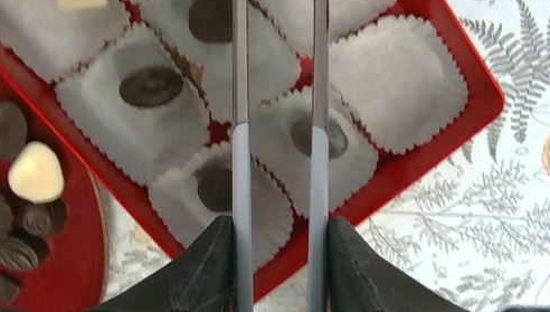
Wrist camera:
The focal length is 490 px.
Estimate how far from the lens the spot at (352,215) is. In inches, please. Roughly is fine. 11 inches
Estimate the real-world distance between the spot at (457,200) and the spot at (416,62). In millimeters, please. 103 millimeters
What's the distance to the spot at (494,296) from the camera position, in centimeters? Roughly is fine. 35 centimeters
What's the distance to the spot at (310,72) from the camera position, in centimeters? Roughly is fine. 30 centimeters
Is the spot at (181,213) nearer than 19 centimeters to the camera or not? No
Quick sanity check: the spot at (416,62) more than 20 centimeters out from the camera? Yes
